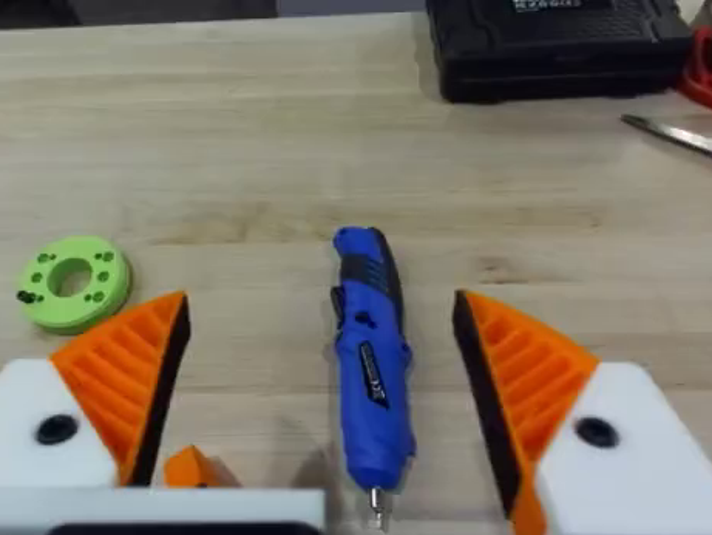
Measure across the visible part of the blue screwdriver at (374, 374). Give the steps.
Actual size ≈ 22.2 cm
Edge pixels: (363, 228), (387, 527)
Size in pixels = √((387 − 363)² + (527 − 228)²) = 300 px
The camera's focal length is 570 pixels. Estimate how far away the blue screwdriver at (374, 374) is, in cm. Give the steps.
Distance = focal length × actual size ÷ size in pixels = 570 × 22.2 ÷ 300 = 42.2 cm
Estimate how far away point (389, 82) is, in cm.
59.2
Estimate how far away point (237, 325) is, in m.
0.463
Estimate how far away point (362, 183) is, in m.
0.528
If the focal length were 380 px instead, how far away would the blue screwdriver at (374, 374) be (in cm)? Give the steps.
Distance = focal length × actual size ÷ size in pixels = 380 × 22.2 ÷ 300 = 28.1 cm
